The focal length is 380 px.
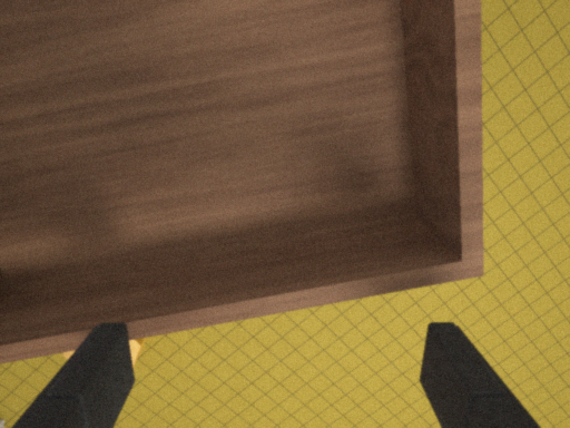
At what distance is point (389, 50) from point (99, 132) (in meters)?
0.124

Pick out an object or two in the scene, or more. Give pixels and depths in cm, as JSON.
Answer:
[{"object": "tray", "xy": [231, 159], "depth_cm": 16.6}]

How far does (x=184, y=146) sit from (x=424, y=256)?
4.24 inches

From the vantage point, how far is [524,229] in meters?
0.186

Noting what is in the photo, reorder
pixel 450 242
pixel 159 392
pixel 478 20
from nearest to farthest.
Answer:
1. pixel 478 20
2. pixel 450 242
3. pixel 159 392

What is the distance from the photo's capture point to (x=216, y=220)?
0.174 meters

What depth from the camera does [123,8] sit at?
14.5cm

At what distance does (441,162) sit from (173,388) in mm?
179

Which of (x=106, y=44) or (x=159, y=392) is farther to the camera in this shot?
(x=159, y=392)

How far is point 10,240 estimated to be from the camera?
17.4 centimetres

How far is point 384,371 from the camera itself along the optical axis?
0.211 meters

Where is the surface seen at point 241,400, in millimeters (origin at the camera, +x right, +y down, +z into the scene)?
(-25, 105, 213)

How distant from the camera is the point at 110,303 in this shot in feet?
0.506

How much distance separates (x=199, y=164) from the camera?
0.543ft

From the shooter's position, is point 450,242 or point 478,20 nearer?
point 478,20

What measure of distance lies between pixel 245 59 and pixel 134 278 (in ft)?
0.352

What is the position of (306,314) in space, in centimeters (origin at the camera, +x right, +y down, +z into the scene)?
(1.1, 5.2, 19.7)

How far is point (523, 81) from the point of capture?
6.40 inches
